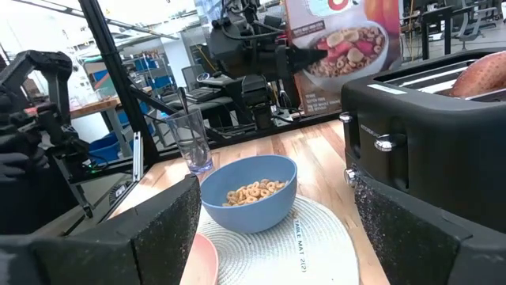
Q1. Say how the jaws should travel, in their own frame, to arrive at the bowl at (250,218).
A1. 16 millimeters to the left, then 143 millimeters down, then 170 millimeters forward

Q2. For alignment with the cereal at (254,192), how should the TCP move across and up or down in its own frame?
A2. 11 millimeters to the left, then 148 millimeters down

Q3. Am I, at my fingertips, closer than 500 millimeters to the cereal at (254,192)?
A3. yes

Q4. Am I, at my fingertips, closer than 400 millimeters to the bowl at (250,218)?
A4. yes

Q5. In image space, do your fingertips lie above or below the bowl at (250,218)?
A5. above

